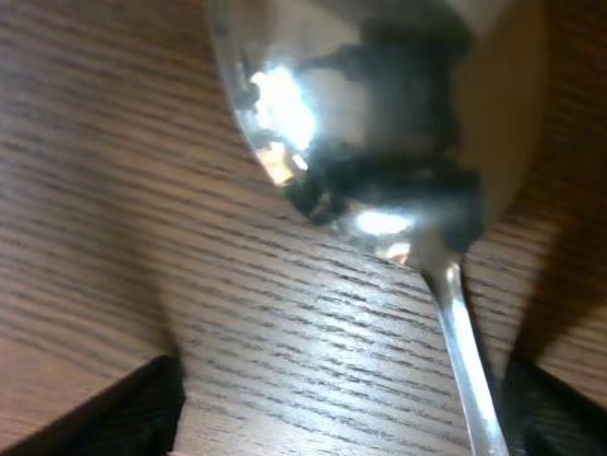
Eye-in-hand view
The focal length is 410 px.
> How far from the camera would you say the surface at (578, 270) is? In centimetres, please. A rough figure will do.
8
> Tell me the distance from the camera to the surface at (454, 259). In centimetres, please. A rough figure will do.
8
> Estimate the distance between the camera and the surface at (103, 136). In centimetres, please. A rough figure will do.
7
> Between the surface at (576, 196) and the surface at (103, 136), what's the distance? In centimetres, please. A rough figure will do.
8
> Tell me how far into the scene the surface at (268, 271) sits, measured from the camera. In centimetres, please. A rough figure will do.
8
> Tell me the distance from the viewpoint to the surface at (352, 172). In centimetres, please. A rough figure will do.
6
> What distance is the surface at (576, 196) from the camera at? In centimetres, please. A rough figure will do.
7
